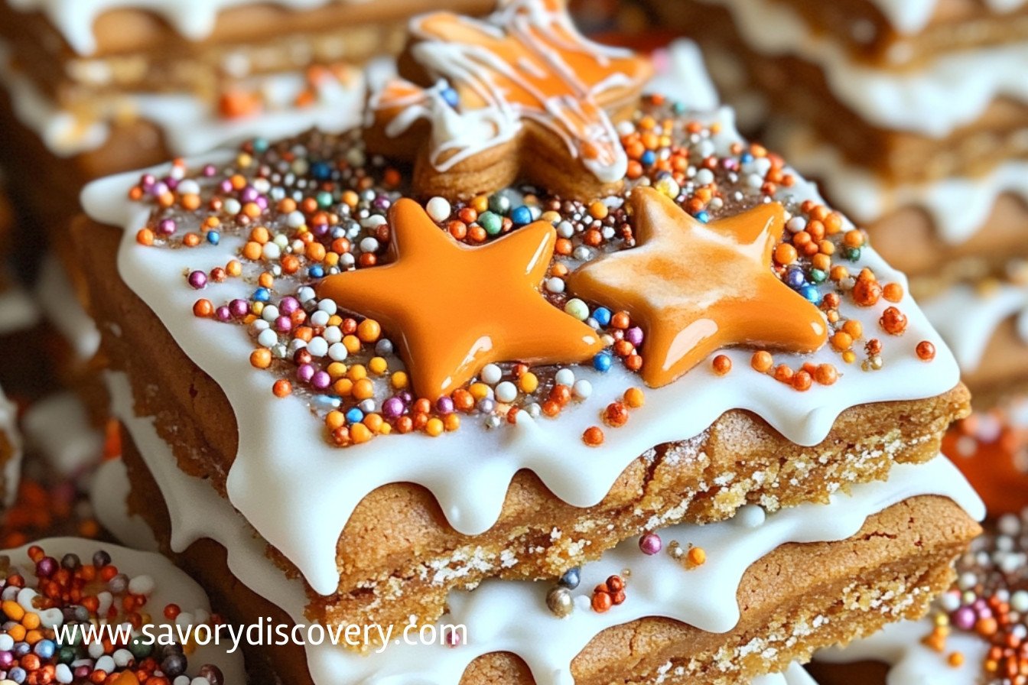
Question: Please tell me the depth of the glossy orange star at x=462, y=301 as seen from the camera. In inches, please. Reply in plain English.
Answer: The glossy orange star at x=462, y=301 appears at a camera distance of 5.6 inches.

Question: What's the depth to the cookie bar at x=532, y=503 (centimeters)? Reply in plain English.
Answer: The estimated depth of the cookie bar at x=532, y=503 from the camera is 13.9 centimeters.

